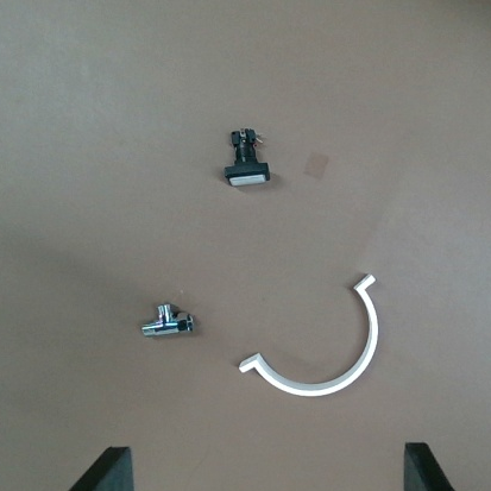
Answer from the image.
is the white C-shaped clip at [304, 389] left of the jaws no
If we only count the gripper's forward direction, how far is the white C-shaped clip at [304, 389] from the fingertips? 393 millimeters in the pointing direction.
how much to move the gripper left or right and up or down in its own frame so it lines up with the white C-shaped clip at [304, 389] Shift 16 millimeters to the right and 105 millimeters down.
